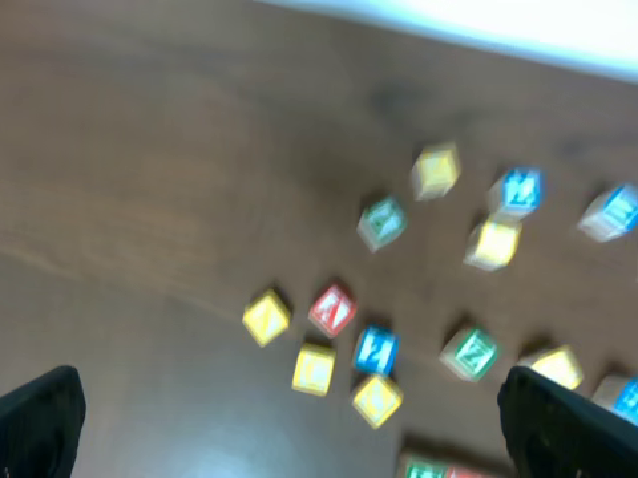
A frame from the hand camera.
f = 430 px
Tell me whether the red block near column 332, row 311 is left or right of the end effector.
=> That's right.
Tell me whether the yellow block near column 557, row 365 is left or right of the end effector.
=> That's right.
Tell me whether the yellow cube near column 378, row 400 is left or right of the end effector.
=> That's right.
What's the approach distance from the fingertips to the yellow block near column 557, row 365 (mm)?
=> 203 mm from the fingertips.
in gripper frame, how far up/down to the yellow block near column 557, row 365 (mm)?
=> It's 179 mm down.
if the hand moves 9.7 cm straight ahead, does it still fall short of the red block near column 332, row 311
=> Yes.
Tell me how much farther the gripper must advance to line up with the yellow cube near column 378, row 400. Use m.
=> It's 0.188 m.
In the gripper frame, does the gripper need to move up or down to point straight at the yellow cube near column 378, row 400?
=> Move down.
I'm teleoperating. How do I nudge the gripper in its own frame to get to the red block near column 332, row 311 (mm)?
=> The gripper should go 39 mm right, 146 mm down and 235 mm forward.
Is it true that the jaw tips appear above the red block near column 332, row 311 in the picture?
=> No.
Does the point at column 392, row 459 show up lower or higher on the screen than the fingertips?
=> The point at column 392, row 459 is lower in the photo.
